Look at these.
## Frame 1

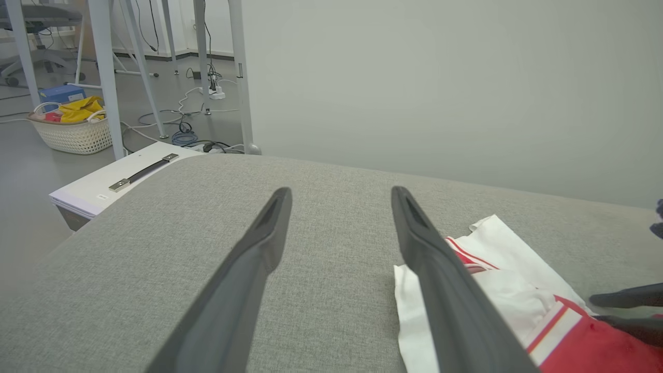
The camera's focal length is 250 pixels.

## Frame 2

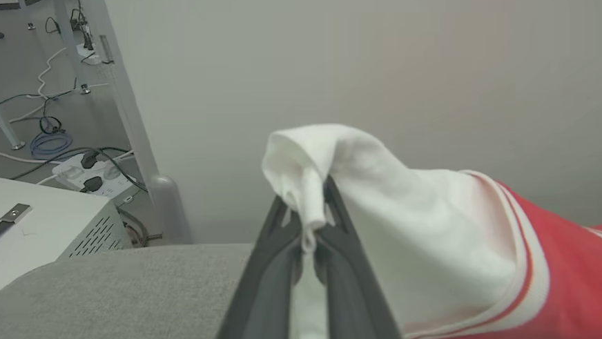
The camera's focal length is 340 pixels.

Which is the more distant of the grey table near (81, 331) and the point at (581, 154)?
the point at (581, 154)
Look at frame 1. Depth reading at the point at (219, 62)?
roughly 2.8 meters
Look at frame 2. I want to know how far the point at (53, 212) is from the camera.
roughly 0.5 meters
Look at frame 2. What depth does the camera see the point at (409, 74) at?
roughly 0.4 meters
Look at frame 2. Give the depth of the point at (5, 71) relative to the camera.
roughly 1.4 meters
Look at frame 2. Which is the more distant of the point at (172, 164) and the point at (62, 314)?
the point at (172, 164)
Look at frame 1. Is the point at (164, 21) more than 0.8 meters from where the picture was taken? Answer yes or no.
yes
